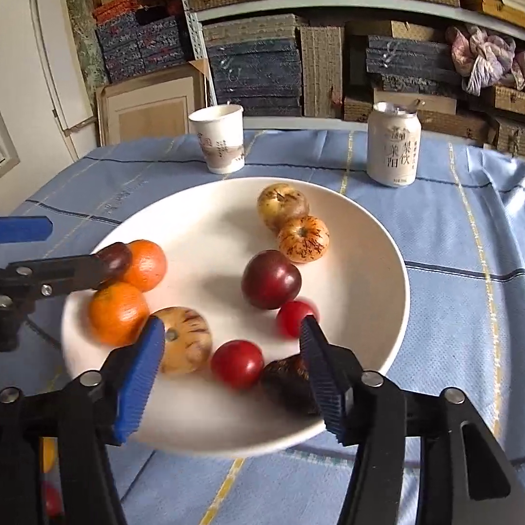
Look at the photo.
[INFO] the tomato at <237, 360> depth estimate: 15 centimetres
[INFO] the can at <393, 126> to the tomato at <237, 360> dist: 28 centimetres
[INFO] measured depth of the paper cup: 35 centimetres
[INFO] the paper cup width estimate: 6 centimetres
